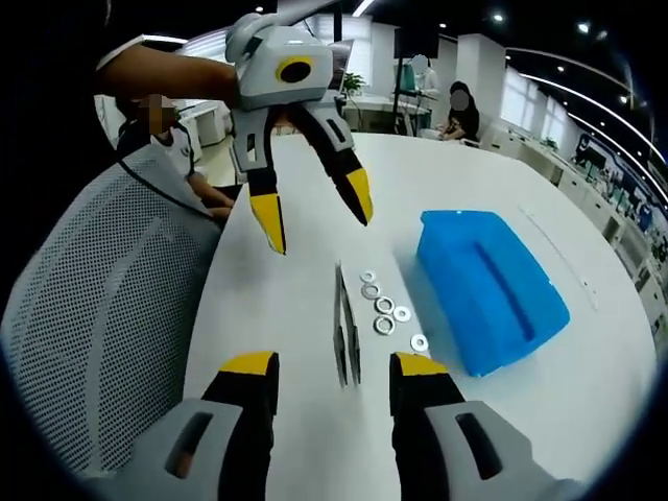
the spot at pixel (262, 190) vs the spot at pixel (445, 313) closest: The spot at pixel (262, 190)
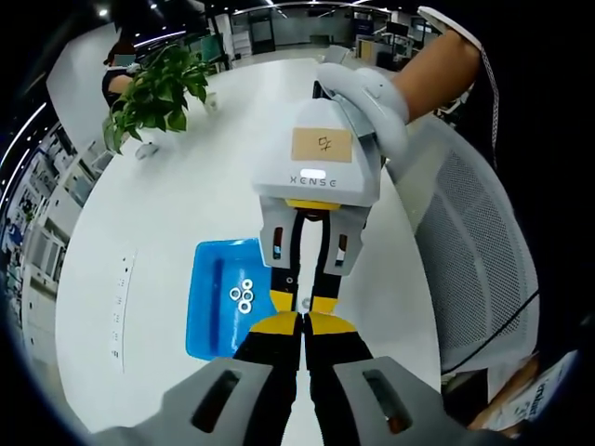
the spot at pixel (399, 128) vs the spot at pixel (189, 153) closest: The spot at pixel (399, 128)
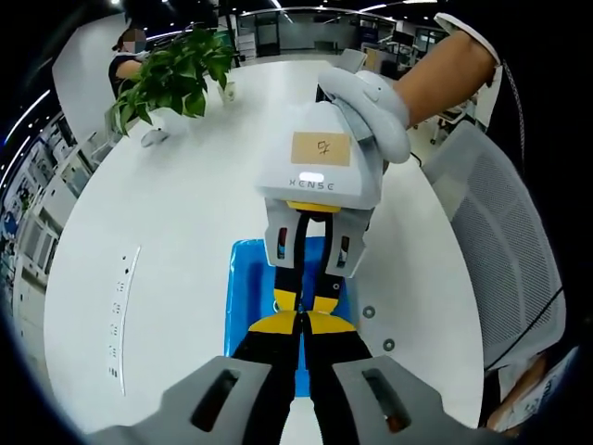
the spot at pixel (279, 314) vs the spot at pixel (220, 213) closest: The spot at pixel (279, 314)
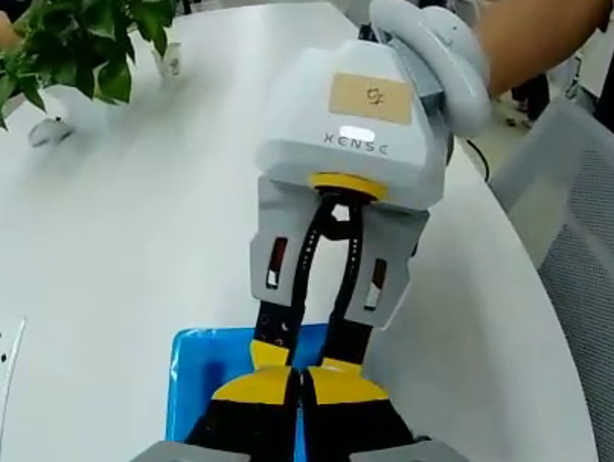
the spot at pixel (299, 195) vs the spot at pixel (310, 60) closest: The spot at pixel (310, 60)
